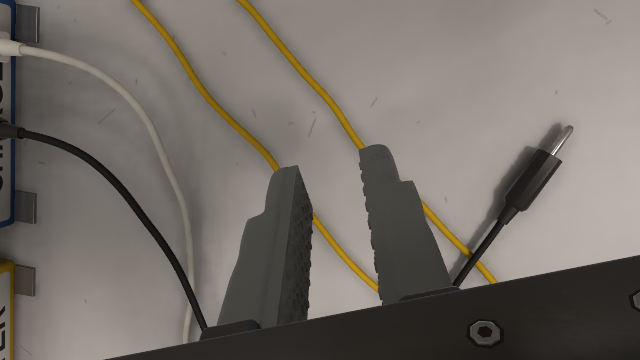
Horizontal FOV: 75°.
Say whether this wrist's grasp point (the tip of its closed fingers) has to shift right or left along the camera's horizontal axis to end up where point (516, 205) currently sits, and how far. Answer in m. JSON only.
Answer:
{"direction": "right", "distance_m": 0.086}

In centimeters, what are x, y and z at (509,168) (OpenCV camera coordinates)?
(9.2, -0.6, 20.3)

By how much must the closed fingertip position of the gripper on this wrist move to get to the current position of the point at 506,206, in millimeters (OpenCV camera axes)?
(84, 13, 46)

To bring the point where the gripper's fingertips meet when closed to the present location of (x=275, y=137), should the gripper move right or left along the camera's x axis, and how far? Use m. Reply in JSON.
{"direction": "left", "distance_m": 0.028}

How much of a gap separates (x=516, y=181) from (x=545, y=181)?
1.2cm

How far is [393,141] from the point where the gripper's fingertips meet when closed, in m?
0.066

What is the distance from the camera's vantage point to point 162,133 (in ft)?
0.724

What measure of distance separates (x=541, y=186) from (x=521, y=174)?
0.033 ft

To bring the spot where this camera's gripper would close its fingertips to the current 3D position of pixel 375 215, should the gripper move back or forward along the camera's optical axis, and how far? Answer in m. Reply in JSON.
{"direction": "back", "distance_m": 0.044}

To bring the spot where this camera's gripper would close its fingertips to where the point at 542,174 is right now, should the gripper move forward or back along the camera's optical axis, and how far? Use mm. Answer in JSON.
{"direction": "forward", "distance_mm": 38}

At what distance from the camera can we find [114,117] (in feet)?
0.729

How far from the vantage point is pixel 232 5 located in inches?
8.07

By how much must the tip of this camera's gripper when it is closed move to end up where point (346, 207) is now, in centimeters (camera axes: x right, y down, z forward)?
(0.8, 1.4, 6.3)

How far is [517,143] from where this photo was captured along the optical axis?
0.657 feet

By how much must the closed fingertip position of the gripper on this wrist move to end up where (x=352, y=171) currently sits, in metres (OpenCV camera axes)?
(0.011, -0.004, 0.059)

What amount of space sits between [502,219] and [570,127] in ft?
0.169

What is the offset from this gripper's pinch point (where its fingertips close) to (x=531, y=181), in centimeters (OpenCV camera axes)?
(9.2, 0.1, 3.9)

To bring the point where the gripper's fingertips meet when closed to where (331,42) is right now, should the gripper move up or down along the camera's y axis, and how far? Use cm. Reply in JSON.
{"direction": "up", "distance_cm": 6.7}

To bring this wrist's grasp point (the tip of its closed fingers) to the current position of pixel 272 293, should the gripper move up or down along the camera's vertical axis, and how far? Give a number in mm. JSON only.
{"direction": "down", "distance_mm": 26}

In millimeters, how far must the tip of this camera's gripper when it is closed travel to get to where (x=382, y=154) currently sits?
24
